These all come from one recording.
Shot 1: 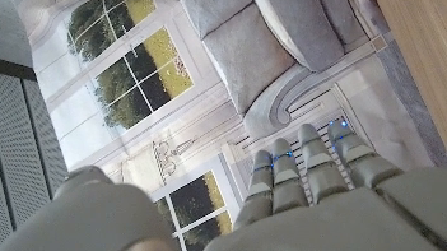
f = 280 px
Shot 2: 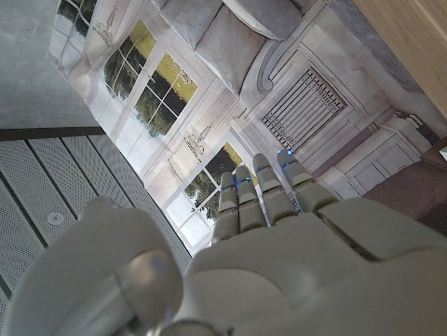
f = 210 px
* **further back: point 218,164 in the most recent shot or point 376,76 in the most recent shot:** point 218,164 in the most recent shot
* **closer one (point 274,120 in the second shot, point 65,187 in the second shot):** point 274,120 in the second shot
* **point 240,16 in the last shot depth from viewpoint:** 61.4 centimeters
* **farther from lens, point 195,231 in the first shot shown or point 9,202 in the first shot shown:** point 9,202 in the first shot shown
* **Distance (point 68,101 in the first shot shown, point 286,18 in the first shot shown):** 60.5 centimeters
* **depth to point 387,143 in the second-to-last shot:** 54.2 centimeters
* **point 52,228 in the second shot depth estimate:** 115.0 centimeters
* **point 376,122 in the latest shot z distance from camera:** 55.2 centimeters
